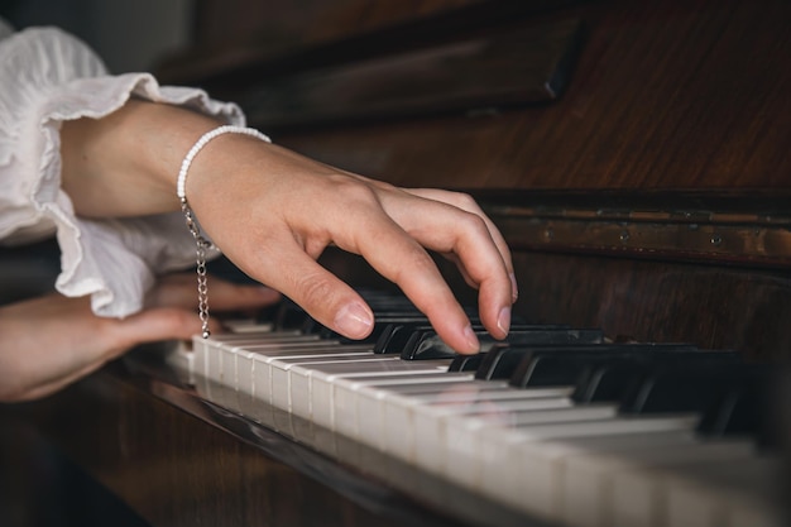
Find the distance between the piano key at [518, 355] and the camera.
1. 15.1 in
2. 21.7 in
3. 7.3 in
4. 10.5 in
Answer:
1
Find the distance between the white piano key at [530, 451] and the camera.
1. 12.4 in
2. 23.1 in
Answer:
1
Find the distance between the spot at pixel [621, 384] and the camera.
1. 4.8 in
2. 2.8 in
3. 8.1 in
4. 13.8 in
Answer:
4
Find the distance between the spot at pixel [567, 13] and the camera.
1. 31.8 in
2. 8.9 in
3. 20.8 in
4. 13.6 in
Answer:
3
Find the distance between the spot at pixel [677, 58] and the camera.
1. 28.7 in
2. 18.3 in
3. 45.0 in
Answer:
2
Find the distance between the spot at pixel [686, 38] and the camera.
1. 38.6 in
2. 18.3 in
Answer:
2
